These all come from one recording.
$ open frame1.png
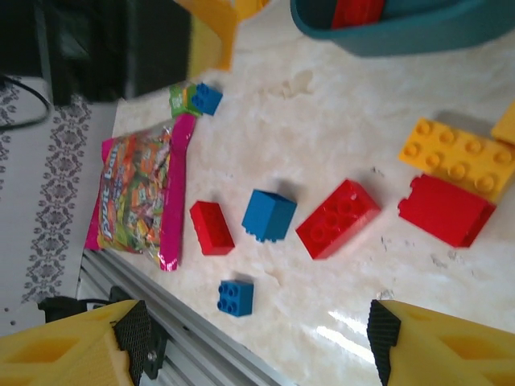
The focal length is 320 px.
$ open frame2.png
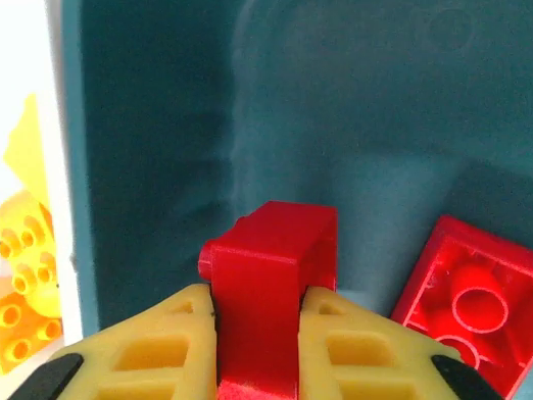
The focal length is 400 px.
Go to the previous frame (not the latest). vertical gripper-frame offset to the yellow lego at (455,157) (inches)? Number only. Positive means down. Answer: -0.4
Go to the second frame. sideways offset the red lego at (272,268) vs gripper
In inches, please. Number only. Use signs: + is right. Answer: 0.1
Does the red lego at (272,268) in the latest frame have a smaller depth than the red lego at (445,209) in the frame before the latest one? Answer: Yes.
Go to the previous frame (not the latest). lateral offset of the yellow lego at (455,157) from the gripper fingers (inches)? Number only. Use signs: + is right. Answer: 4.8
